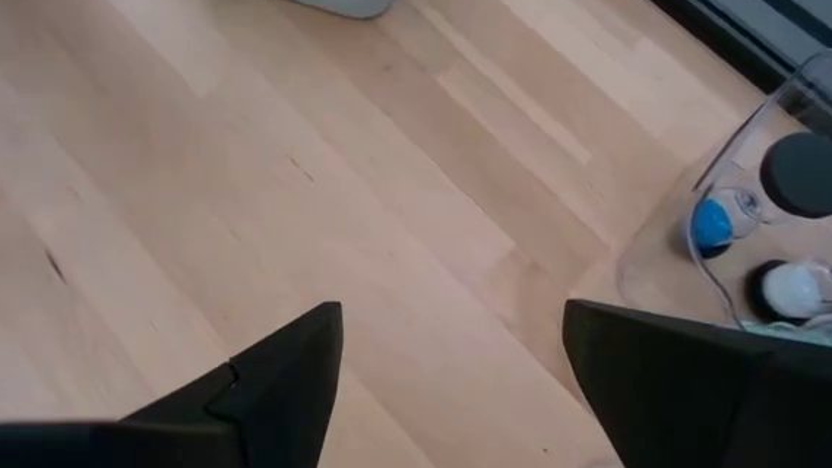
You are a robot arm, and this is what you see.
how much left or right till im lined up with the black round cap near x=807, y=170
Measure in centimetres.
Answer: right by 19.3
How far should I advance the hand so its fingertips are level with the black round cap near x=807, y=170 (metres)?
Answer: 0.147
